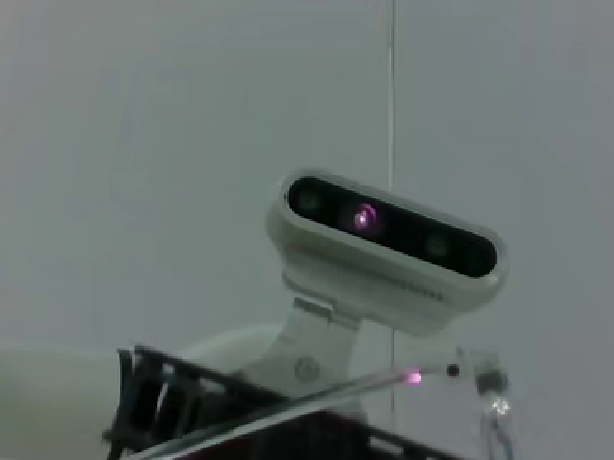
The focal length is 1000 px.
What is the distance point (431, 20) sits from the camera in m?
0.722

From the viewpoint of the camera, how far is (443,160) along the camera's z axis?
2.353 ft

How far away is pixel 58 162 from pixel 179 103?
9.9 centimetres

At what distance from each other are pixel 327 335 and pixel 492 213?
0.310 metres

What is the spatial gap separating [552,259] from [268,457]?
0.369 metres

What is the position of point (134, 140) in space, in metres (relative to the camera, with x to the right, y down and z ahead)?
(-0.126, -0.065, 0.729)

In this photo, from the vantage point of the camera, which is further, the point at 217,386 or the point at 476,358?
the point at 476,358

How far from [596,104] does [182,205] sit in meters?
0.302

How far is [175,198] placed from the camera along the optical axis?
72.5 centimetres

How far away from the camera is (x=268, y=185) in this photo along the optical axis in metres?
0.722

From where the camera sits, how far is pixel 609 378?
706mm

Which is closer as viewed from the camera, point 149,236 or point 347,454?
point 347,454

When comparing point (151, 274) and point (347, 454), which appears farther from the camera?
point (151, 274)

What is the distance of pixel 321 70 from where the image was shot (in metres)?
0.724

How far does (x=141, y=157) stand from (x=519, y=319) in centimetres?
29.5

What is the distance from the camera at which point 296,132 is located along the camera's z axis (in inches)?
28.48

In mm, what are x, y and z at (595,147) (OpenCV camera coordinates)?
(201, -58, 713)

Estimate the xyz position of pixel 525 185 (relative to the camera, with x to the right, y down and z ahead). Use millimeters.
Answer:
(154, -31, 714)

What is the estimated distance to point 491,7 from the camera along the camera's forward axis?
2.362 ft

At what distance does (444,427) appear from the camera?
0.710 m

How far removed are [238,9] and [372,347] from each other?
0.864 feet
